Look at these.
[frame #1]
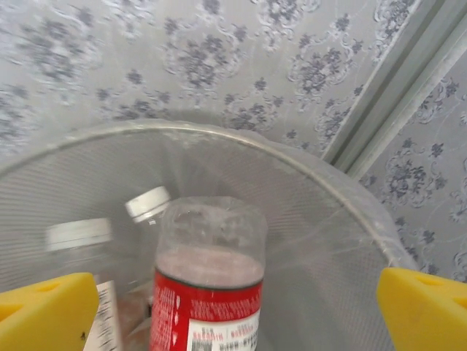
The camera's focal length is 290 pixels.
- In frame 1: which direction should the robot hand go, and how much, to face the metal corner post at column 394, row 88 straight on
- 161 millimetres right / 30 millimetres up
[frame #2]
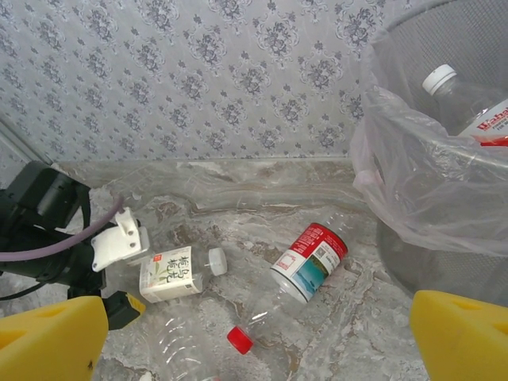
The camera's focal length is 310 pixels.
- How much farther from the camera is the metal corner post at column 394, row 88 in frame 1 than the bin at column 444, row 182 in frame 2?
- 93 millimetres
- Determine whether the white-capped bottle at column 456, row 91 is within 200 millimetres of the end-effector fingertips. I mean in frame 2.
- no
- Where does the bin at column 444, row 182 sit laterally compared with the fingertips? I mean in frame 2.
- 118 millimetres right
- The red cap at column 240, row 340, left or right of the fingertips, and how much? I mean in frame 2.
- 18 millimetres left
